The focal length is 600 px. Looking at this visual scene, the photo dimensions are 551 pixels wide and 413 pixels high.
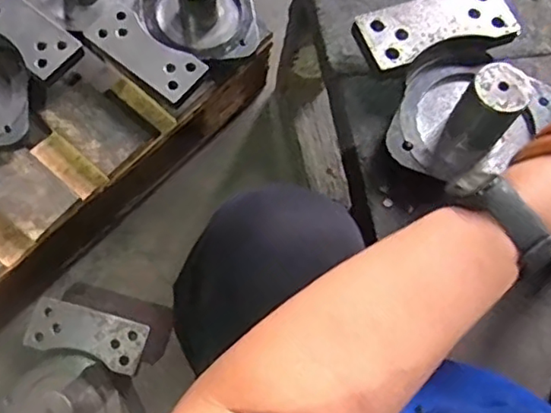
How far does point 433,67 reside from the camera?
0.564 m

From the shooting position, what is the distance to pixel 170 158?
82.3 cm

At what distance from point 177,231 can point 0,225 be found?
0.768 feet

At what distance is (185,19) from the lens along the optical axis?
0.773 meters

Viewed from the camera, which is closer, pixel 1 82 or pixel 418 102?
pixel 418 102

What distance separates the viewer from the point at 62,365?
74.3cm

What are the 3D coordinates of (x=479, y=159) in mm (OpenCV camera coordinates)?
(185, -42, 547)

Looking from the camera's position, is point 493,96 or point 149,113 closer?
point 493,96

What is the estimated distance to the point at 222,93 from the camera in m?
0.805

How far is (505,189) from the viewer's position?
28.4 centimetres

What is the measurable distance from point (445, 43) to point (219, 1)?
0.344 metres

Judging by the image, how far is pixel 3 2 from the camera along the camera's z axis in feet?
2.397

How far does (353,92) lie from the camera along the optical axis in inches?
22.82

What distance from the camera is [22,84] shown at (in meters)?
0.726

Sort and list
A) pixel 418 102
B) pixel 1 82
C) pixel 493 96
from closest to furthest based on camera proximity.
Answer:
pixel 493 96, pixel 418 102, pixel 1 82

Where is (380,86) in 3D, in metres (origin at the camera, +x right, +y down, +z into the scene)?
(0.100, -0.114, 0.578)

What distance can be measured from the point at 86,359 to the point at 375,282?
58.5 cm

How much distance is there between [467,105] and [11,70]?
53.1 centimetres

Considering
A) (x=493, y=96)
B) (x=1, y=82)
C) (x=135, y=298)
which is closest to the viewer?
(x=493, y=96)

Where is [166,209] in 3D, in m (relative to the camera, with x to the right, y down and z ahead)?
(-0.152, 0.006, 0.833)

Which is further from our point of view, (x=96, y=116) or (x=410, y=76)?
(x=96, y=116)

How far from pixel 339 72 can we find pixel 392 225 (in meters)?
0.157

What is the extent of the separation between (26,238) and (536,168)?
1.855 feet
